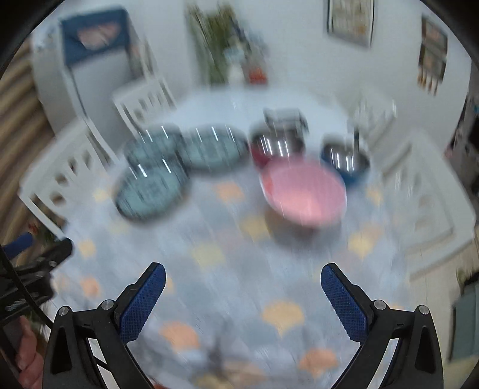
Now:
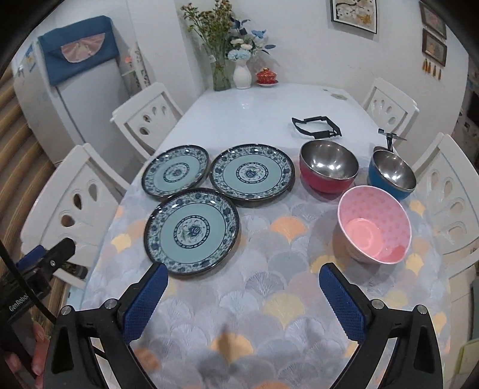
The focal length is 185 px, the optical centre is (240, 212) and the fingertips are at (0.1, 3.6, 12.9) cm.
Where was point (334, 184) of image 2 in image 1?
[276, 160]
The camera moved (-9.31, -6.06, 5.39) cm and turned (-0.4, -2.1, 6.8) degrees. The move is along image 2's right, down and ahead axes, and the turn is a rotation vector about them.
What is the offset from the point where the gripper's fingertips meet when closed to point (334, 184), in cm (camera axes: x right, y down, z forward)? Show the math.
Same point in image 1: (276, 160)
Lens distortion: too large to triangulate
Depth by eye ≈ 28.0 cm
Right of the camera ≈ 15.8 cm
Down from the camera ≈ -4.7 cm
From the fingertips = (right, down, depth) - fingertips = (15.8, -4.7, 28.0) - (0.1, 3.6, 12.9) = (15.7, -8.3, 15.1) cm
If I closed now, would that point be between the fingertips? no
